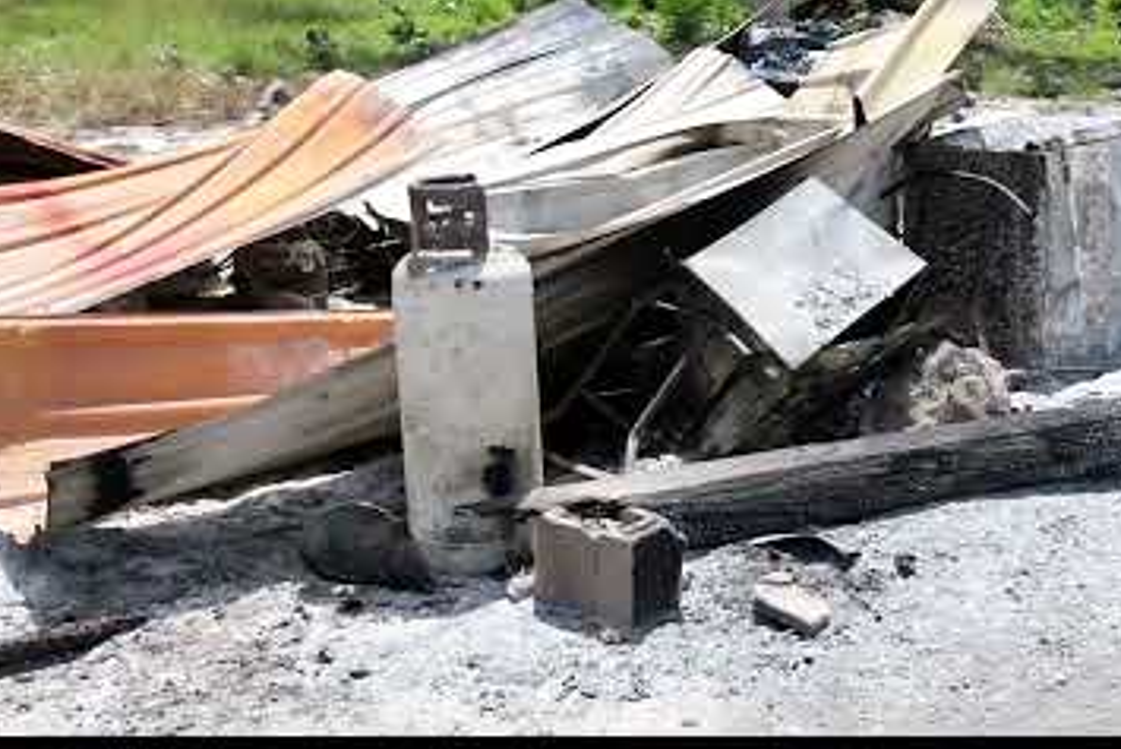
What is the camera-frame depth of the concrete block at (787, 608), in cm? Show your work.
Opposite edges: (753, 587), (831, 621)
True size parallel to the image plane ≈ 30.0 cm
Size in the image = √((831 − 753)² + (621 − 587)²) = 85 px
Focal length ≈ 1480 px
Distance from the camera = focal length × true size / size in the image = 1480 × 30.0 / 85 = 522.4 cm
